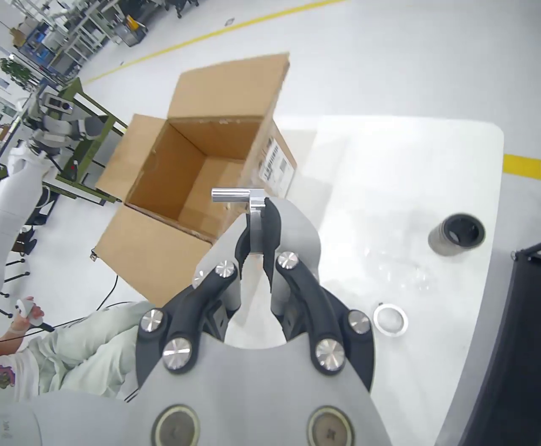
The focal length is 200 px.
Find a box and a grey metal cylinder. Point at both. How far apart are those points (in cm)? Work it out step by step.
Box: pixel (218, 137), depth ≈ 47.6 cm
Grey metal cylinder: pixel (461, 232), depth ≈ 25.3 cm
Gap across the image ≈ 43.1 cm
Depth gap = 47.6 - 25.3 = 22.3 cm
Distance = sqrt(gap across the image^2 + depth gap^2) = sqrt(43.1^2 + 22.3^2) = 48.5 cm
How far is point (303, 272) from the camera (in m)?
0.081
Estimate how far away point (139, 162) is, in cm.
48.1
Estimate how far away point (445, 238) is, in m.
0.256
